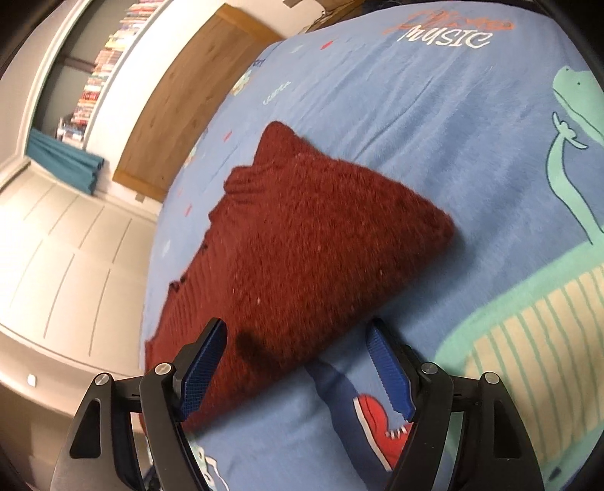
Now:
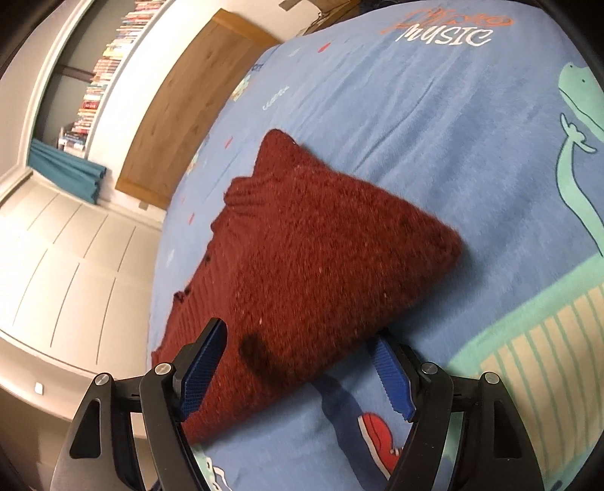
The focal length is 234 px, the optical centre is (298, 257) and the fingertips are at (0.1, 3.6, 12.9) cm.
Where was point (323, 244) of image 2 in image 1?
[322, 224]
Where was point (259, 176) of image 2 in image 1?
[259, 165]
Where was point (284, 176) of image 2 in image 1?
[285, 164]
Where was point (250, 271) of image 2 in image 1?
[249, 254]
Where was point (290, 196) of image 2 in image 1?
[291, 182]
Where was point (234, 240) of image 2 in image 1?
[232, 227]
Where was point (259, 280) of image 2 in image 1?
[258, 261]
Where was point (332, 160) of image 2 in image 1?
[331, 152]
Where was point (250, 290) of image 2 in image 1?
[249, 271]
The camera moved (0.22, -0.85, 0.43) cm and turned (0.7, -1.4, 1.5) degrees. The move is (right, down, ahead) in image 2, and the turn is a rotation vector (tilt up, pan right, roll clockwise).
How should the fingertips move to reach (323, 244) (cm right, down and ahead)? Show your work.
Match in image 1: (322, 224)
Lens distortion: small
Without the rotation = (322, 224) rotated by (-0.7, 1.4, -1.5) degrees = (327, 226)
Shift in y = 226 - 244 = -18 px
Pixels from centre = 226 - 257 = -31 px
Depth = (focal length * move down - pixels from centre * move ahead) / shift = (234 * (-0.85) - (-31) * 0.43) / (-18) = (-198.9 - (-13.33)) / (-18) = -185.57 / (-18) = 10.3 cm
Right of the camera = (x - centre x) * depth / focal length = (323 - 298) * 10.3 / 234 = 1.1 cm
Down from the camera = (y - centre y) * depth / focal length = (244 - 257) * 10.3 / 234 = -0.6 cm
From the fingertips = (right, down, depth) - fingertips = (1.1, -0.6, 10.3) - (0.1, 3.6, 12.9) = (1.0, -4.2, -2.6) cm
Would closing now pinch that exact spot? no
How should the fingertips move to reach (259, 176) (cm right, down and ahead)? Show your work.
Match in image 1: (259, 165)
Lens distortion: small
Without the rotation = (259, 165) rotated by (-0.7, 1.4, -1.5) degrees = (263, 170)
Shift in y = 170 - 176 = -6 px, too small to triangulate
Depth by eye ≈ 19.7 cm
Right of the camera ≈ -3.4 cm
Down from the camera ≈ -7.2 cm
From the fingertips = (right, down, depth) - fingertips = (-3.4, -7.2, 19.7) - (0.1, 3.6, 12.9) = (-3.5, -10.8, 6.8) cm
Would closing now pinch that exact spot? no
